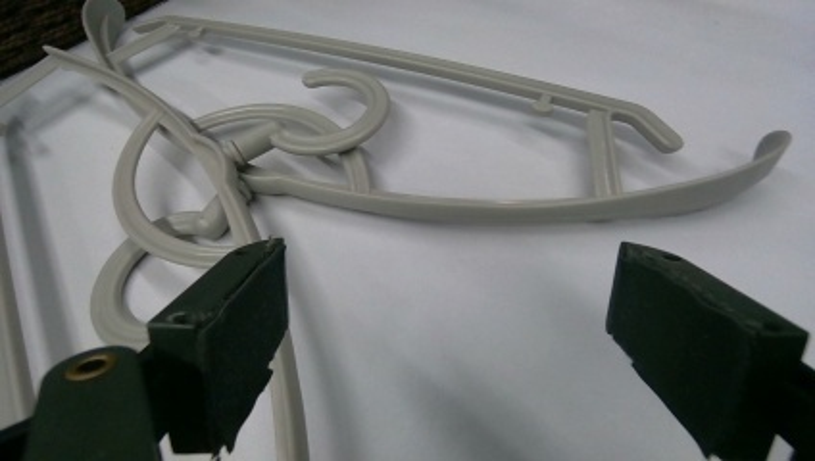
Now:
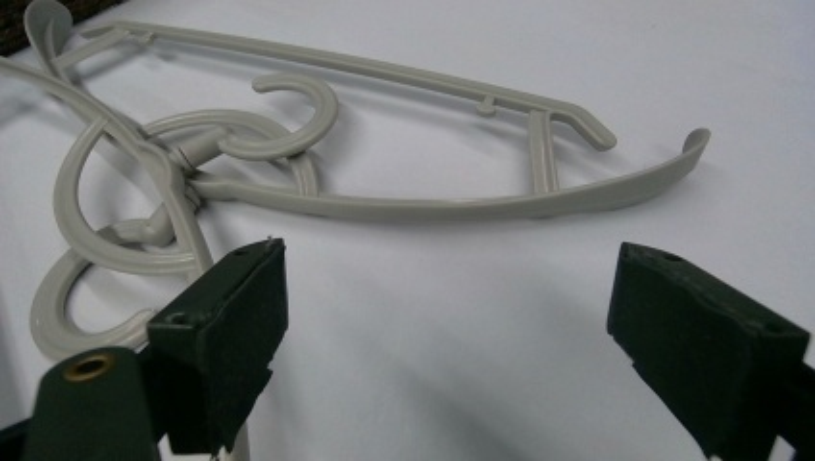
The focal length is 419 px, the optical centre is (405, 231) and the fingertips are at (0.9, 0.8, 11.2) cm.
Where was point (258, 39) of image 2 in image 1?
[305, 34]
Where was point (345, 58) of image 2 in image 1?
[396, 54]
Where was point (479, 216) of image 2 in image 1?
[536, 218]
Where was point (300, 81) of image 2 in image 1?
[351, 77]
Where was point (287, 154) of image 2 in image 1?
[338, 150]
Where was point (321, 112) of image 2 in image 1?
[373, 108]
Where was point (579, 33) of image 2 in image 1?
[638, 30]
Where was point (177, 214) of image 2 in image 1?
[232, 207]
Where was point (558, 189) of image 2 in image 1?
[620, 192]
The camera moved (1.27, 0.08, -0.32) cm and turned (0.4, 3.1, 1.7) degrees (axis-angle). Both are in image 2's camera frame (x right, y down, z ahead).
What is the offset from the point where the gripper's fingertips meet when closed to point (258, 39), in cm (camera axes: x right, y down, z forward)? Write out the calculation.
Same point in image 1: (305, 34)
Lens distortion: small
Without the rotation = (305, 34) rotated by (-0.4, -3.1, -1.7) degrees = (275, 38)
Parallax in x = 275 - 258 = 17 px
Pixels from centre = 275 - 405 = -130 px
Depth = (focal length * move right - pixels from centre * move ahead) / parallax = (419 * 1.27 - (-130) * (-0.32)) / 17 = (532.13 - 41.6) / 17 = 490.53 / 17 = 28.9 cm
Right of the camera ≈ -10.2 cm
Down from the camera ≈ -13.4 cm
From the fingertips = (right, down, depth) - fingertips = (-10.2, -13.4, 28.9) - (0.9, 0.8, 11.2) = (-11.1, -14.2, 17.7) cm
Between the fingers? no
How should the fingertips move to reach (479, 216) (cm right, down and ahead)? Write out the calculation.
Same point in image 1: (536, 218)
Lens distortion: small
Without the rotation = (536, 218) rotated by (-0.4, -3.1, -1.7) degrees = (511, 218)
Parallax in x = 511 - 479 = 32 px
Pixels from centre = 511 - 405 = 106 px
Depth = (focal length * move right - pixels from centre * move ahead) / parallax = (419 * 1.27 - 106 * (-0.32)) / 32 = (532.13 - (-33.92)) / 32 = 566.05 / 32 = 17.7 cm
Right of the camera = (x - centre x) * depth / focal length = (479 - 405) * 17.7 / 419 = 3.1 cm
Down from the camera = (y - centre y) * depth / focal length = (216 - 231) * 17.7 / 419 = -0.6 cm
From the fingertips = (right, down, depth) - fingertips = (3.1, -0.6, 17.7) - (0.9, 0.8, 11.2) = (2.2, -1.4, 6.5) cm
Between the fingers? no
